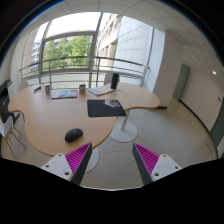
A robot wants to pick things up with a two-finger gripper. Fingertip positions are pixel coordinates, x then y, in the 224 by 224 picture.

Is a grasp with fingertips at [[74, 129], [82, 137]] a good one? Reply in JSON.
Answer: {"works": true}

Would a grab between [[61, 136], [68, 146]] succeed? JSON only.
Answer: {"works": false, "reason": "slips"}

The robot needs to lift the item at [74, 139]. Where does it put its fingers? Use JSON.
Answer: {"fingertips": [[62, 137], [77, 141]]}

